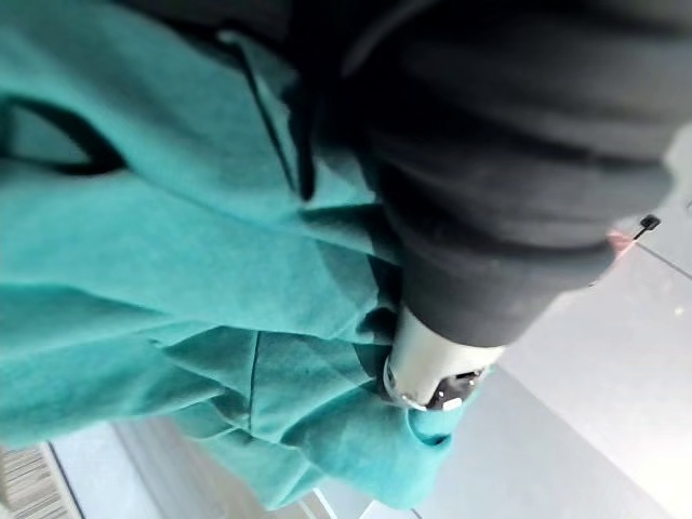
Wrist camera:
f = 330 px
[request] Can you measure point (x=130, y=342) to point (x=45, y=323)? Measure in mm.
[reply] 27 mm.
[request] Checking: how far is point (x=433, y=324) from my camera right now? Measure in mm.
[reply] 87 mm.
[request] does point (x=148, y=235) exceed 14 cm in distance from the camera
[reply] Nope.
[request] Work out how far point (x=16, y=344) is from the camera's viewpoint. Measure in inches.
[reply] 2.5 in.
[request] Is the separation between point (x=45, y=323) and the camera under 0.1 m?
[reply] Yep.
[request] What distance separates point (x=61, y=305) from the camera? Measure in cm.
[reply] 6.5 cm.
